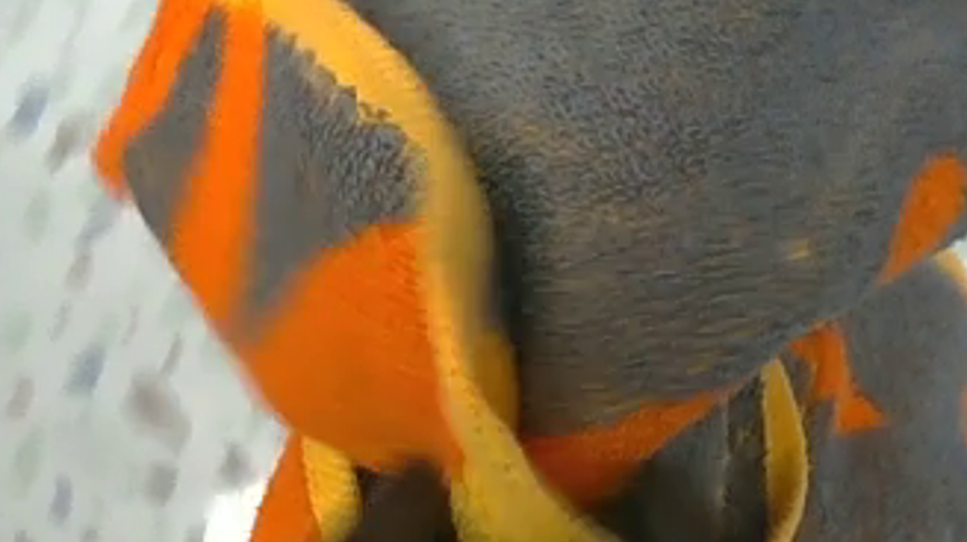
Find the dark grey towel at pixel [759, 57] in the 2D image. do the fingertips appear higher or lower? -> lower
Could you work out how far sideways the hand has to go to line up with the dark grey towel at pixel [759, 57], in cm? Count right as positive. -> 2.2
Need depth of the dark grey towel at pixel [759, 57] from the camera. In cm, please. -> 11.2
